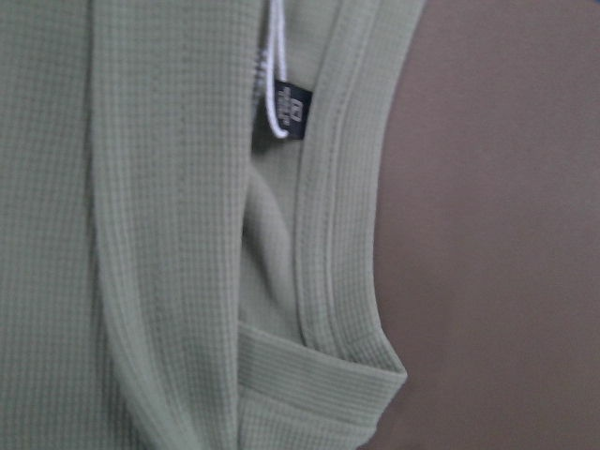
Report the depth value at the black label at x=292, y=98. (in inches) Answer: 5.4in
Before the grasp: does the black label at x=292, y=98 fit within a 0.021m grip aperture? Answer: Yes
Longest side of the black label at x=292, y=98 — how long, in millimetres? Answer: 15mm
